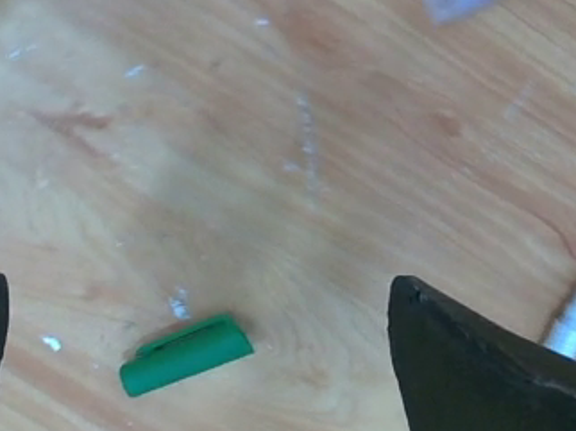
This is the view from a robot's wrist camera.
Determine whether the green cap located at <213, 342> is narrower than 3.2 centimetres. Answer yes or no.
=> Yes
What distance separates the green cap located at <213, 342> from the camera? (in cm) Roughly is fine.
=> 21
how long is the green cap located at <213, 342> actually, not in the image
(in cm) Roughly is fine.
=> 4
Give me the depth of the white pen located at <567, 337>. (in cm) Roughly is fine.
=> 21
